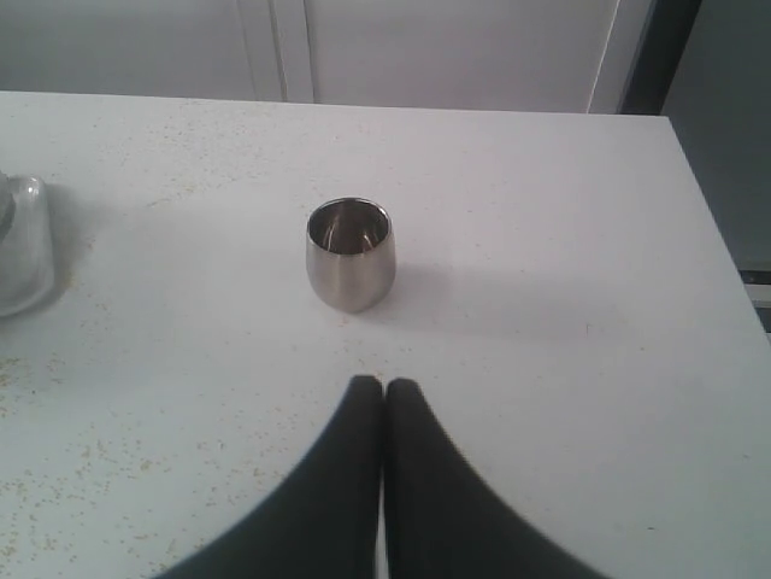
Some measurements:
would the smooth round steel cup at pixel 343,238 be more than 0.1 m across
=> no
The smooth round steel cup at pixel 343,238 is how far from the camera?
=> 50.0 cm from the camera.
